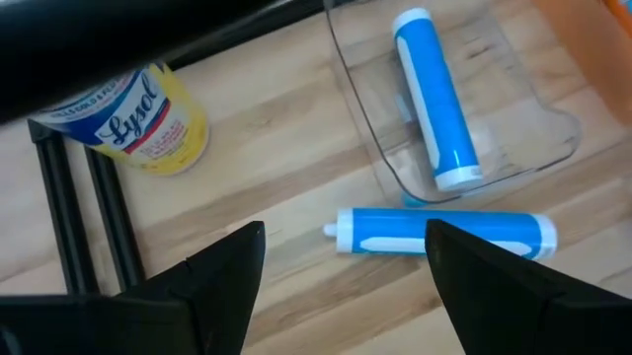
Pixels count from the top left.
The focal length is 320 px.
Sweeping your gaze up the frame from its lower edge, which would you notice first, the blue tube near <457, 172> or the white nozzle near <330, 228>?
the white nozzle
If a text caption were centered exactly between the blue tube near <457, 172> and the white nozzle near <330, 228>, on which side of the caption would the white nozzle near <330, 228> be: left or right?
left
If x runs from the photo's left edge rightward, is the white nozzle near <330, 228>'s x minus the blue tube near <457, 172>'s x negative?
yes
